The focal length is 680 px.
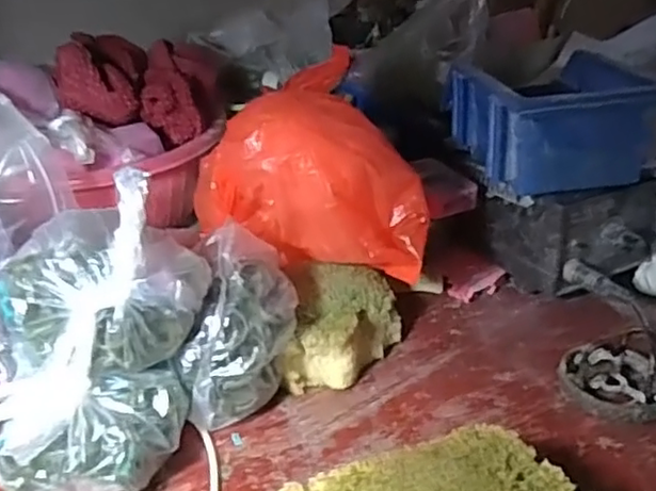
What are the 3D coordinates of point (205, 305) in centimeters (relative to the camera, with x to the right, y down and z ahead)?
(-7.5, 3.7, 41.8)

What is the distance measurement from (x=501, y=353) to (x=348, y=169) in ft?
0.57

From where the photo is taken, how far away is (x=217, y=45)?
74.0 cm

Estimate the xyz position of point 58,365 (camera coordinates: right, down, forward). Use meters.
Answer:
(-0.149, 0.067, 0.379)

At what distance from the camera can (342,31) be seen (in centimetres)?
84.2

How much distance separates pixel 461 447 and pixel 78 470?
20.0 cm

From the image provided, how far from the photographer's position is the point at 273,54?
2.464 ft

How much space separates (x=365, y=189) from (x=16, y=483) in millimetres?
269

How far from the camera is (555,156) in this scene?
1.637 ft

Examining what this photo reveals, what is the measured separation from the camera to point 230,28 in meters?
0.76

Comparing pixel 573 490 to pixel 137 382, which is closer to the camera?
pixel 573 490

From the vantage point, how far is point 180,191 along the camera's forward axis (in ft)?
1.97

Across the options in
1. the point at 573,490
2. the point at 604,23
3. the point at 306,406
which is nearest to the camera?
the point at 573,490

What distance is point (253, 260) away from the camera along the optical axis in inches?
17.51

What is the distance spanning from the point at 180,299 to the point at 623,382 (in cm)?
29.2

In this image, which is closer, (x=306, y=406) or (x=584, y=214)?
(x=306, y=406)

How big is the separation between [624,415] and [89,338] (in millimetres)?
325

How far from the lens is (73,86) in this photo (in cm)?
56.4

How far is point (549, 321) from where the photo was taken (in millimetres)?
524

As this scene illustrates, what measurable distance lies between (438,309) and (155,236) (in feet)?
0.77

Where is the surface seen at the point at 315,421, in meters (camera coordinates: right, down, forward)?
(-0.008, 0.112, 0.434)

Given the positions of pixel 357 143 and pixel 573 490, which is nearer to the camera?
pixel 573 490

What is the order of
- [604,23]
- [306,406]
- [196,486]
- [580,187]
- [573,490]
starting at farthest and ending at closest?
1. [604,23]
2. [580,187]
3. [306,406]
4. [196,486]
5. [573,490]
